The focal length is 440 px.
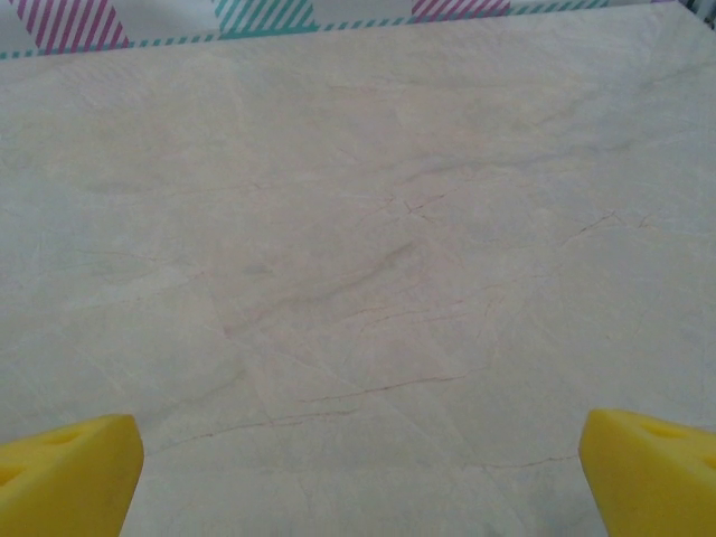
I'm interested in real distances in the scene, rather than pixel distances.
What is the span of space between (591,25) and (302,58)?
0.23m

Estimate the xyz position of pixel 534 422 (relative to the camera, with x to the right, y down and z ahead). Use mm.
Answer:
(65, 54, 156)

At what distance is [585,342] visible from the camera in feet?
0.57

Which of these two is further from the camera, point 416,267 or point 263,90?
point 263,90

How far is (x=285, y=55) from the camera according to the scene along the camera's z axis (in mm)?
347

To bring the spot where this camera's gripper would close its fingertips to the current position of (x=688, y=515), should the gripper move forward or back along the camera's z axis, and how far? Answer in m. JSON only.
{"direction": "back", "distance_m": 0.027}

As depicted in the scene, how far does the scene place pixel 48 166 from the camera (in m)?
0.28

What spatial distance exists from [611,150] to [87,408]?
0.947 ft

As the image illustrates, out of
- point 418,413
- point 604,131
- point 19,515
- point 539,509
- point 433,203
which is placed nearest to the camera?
point 19,515

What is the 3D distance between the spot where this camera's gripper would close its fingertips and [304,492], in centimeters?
6.9

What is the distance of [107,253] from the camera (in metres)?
0.22

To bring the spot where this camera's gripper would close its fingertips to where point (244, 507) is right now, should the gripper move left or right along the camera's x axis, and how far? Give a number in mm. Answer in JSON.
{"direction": "left", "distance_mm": 38}

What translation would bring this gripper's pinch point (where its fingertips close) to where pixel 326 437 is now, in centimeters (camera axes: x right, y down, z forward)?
(-1.1, 2.5, 6.5)

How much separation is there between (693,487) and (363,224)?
174 mm

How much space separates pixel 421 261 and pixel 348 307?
4.2 centimetres

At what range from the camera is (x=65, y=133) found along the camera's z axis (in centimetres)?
29.9

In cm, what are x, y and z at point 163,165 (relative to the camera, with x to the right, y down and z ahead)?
(-11.5, -6.4, 26.8)

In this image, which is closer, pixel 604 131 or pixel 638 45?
pixel 604 131

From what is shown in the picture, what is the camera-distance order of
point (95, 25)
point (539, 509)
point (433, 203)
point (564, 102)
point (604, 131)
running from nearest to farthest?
1. point (539, 509)
2. point (433, 203)
3. point (604, 131)
4. point (564, 102)
5. point (95, 25)

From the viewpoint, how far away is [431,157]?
9.98 inches

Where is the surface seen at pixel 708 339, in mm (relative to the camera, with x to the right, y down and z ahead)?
(139, 27, 171)

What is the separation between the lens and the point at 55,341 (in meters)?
0.19

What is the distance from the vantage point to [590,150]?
248 millimetres

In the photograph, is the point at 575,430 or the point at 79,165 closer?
the point at 575,430

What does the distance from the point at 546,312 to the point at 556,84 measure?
0.618 ft

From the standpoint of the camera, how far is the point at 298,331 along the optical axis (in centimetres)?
18.7

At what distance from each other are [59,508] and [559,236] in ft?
0.69
